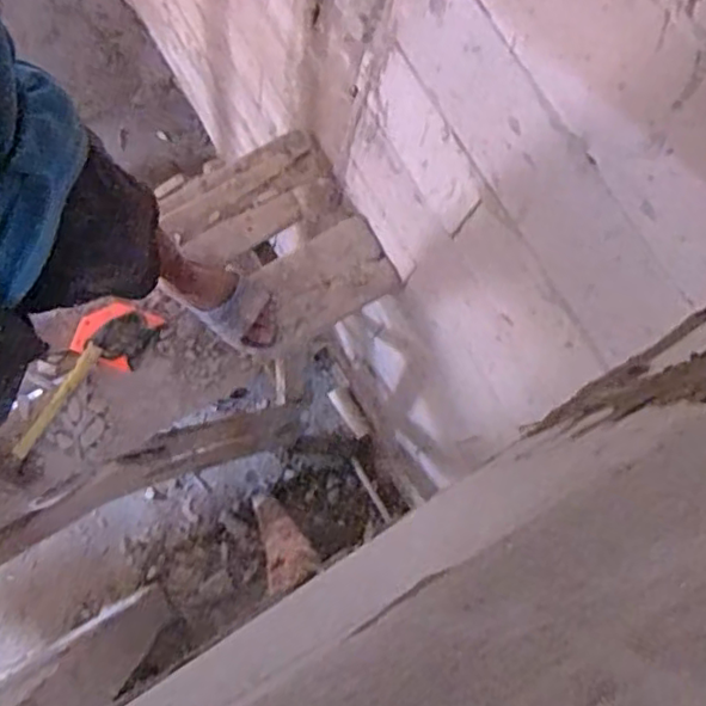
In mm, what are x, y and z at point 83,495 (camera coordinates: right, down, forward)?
(-511, 262, 1398)

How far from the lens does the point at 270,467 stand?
2.65 m

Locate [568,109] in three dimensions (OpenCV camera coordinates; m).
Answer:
(0.216, -0.250, 0.755)

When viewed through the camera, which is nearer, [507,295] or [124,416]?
[507,295]

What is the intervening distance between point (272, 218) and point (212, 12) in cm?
74.2

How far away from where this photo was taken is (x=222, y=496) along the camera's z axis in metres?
2.61

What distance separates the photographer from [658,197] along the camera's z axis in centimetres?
70.6

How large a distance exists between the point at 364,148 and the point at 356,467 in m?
1.50

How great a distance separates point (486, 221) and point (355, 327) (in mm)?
1060

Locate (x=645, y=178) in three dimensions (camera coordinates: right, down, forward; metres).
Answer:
(0.269, -0.165, 0.708)

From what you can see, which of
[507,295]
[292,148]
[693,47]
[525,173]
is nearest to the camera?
[693,47]

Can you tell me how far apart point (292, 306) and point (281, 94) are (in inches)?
20.65

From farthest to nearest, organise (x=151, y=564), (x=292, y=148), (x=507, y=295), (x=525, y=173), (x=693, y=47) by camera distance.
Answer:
(x=151, y=564) > (x=292, y=148) > (x=507, y=295) > (x=525, y=173) > (x=693, y=47)

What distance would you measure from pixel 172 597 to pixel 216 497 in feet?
1.11

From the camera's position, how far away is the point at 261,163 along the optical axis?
151.3 centimetres

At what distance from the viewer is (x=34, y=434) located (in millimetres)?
1343

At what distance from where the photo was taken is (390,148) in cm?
121.5

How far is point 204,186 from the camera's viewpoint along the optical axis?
149.1cm

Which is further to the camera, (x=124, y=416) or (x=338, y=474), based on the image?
(x=338, y=474)

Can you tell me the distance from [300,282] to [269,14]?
56.2 cm

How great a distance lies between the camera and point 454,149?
101.2 cm

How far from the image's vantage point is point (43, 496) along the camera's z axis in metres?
1.35

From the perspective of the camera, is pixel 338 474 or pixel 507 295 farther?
pixel 338 474
